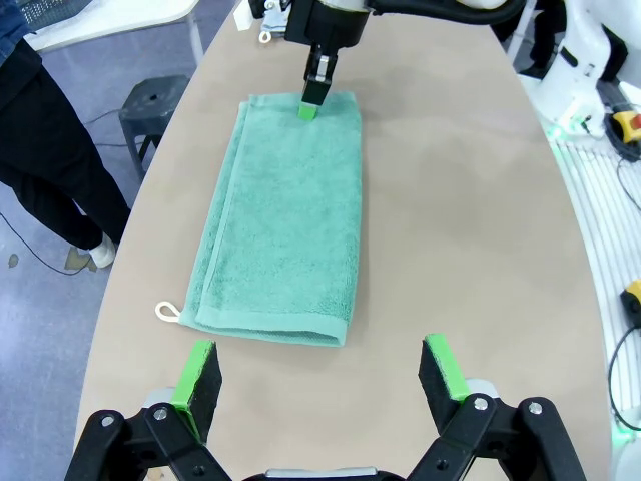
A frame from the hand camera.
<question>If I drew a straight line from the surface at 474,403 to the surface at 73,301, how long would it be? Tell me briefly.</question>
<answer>The distance is about 1.615 m.</answer>
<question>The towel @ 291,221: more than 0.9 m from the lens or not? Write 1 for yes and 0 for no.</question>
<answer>0</answer>
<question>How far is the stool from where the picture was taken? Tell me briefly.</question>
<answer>That's 1.215 m.</answer>
